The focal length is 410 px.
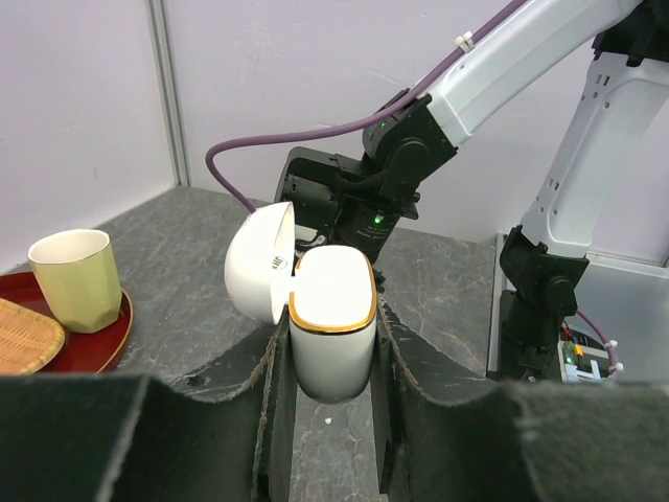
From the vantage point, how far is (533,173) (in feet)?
2.37

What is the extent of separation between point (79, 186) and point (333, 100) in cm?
49.7

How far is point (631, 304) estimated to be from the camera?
61.5cm

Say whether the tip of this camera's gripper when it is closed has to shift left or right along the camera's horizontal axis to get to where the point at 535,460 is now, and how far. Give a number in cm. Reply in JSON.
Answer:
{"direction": "right", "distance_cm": 1.7}

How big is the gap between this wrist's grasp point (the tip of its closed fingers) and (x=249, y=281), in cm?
4.7

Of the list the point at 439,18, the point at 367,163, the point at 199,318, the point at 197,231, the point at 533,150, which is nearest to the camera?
the point at 367,163

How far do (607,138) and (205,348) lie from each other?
485 mm

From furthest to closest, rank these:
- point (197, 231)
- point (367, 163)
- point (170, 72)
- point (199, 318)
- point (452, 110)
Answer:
point (170, 72), point (197, 231), point (199, 318), point (367, 163), point (452, 110)

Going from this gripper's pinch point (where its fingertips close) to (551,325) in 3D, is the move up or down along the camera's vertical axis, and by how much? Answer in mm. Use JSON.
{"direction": "down", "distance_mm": 68}

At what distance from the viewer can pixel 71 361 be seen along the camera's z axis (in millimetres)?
465

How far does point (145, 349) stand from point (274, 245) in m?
0.45

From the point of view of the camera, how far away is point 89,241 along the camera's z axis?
497mm

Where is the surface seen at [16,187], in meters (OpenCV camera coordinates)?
(-0.516, -0.103, 0.644)

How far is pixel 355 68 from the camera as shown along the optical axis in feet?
2.43

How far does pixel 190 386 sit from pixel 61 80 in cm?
80.8

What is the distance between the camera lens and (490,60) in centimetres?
32.6

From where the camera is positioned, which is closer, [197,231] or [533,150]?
[533,150]

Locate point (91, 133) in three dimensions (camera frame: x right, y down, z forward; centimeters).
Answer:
(-45.7, -21.9, 74.4)

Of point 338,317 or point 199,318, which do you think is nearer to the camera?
point 338,317

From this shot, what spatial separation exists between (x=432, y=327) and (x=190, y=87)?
0.71 m

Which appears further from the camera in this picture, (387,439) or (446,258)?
(446,258)

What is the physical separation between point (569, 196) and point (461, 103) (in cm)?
16.2

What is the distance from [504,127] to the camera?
0.70 meters

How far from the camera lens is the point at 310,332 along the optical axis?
0.10m

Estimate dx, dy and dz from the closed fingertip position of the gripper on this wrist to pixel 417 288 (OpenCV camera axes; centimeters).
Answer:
(12.0, 3.6, 48.2)

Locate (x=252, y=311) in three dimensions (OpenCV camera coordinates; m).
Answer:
(-0.024, 0.016, 0.112)

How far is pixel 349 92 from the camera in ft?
2.50
